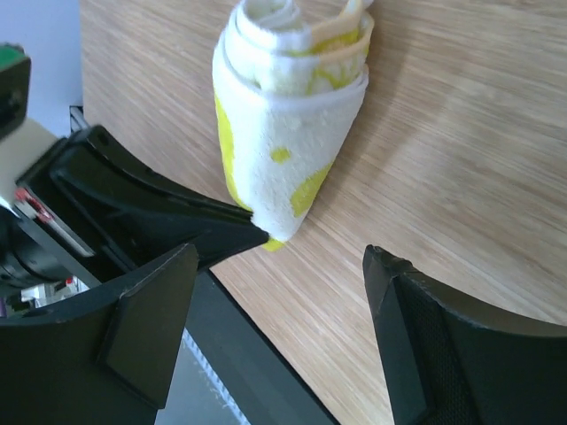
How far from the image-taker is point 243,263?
1.016 feet

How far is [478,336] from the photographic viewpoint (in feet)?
0.210

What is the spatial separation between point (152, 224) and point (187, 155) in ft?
0.526

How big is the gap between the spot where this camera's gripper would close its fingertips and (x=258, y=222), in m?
0.062

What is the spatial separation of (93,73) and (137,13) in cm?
18.7

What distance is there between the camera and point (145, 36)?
0.365 metres

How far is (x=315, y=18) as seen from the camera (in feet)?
0.666

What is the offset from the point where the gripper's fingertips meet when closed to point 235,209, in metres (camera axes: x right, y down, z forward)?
(-0.028, -0.020, 0.067)

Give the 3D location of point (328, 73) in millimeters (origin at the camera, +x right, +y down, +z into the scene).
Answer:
(18, -59, 147)

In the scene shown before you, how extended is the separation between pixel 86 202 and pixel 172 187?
1.91 inches

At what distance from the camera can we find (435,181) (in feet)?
0.559

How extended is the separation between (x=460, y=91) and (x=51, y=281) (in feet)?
0.818

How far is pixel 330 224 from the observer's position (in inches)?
8.91

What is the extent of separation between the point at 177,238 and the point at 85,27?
460 mm

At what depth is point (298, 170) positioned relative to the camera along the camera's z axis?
17.6 centimetres

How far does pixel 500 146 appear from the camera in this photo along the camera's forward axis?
14.7cm

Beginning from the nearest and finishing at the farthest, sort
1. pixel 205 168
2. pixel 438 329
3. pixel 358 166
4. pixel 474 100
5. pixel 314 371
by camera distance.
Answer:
pixel 438 329 < pixel 474 100 < pixel 358 166 < pixel 314 371 < pixel 205 168

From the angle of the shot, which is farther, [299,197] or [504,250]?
[299,197]

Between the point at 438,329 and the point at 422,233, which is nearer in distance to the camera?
the point at 438,329

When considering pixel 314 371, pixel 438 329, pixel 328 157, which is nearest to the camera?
pixel 438 329

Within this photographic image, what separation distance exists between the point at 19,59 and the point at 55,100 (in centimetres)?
54.4

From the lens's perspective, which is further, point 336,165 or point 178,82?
point 178,82

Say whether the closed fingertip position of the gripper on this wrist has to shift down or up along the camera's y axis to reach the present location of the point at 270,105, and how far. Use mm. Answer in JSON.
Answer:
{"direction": "up", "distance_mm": 63}

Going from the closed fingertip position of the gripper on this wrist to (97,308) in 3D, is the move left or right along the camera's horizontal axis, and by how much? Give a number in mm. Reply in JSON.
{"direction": "left", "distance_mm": 39}

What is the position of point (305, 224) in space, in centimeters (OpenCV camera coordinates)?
(1.4, 0.9, 24.3)

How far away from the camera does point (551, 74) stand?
130mm

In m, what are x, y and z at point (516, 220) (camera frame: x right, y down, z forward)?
(0.100, 0.004, 0.148)
